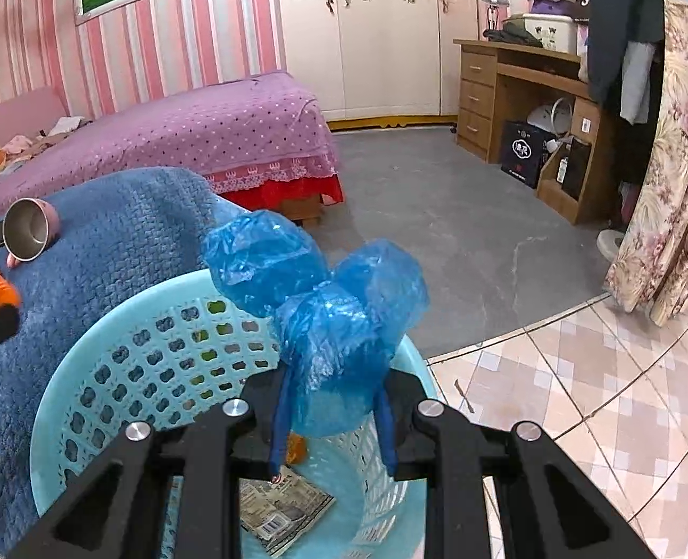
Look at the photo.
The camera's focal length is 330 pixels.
Is pixel (562, 27) in front of pixel (390, 8), as seen from the camera?
A. No
B. Yes
Answer: B
Need the closer of pixel (183, 349) and pixel (541, 122) to the camera.
A. pixel (183, 349)
B. pixel (541, 122)
Answer: A
Give the depth of pixel (288, 497) relative to the camera.
A. 84.6 centimeters
B. 29.9 centimeters
C. 42.2 centimeters
D. 59.8 centimeters
Answer: B
Which one is more in the foreground, pixel (137, 73) or pixel (85, 434)?
A. pixel (137, 73)
B. pixel (85, 434)
Answer: B
If you measured straight from pixel (288, 497) to pixel (390, 8) with a ruler, what would you get?
A. 265.6 centimeters
B. 546.6 centimeters
C. 381.0 centimeters
D. 185.1 centimeters
Answer: A
